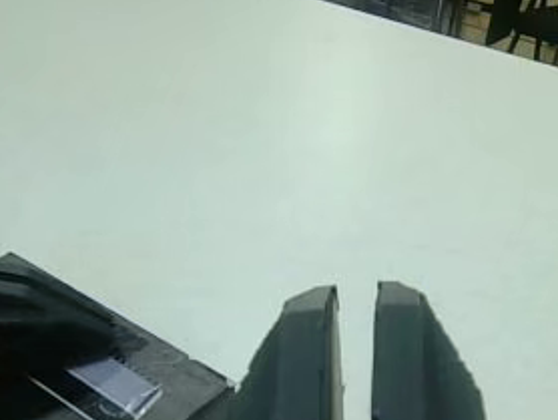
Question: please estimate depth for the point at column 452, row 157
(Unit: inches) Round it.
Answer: The depth is 16 inches.

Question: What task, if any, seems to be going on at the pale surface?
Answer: No clear task is under way, as the gripper is just poised over a bare stretch of the surface.

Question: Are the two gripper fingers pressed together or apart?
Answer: They are slightly apart, with a narrow gap between them.

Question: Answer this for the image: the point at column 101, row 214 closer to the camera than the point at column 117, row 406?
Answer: No

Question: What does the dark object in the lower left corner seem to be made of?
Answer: It looks like it is made of black plastic.

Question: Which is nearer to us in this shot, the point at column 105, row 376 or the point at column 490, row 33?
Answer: The point at column 105, row 376, it seems.

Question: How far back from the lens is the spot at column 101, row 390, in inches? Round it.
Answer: It's roughly 7 inches from the lens.

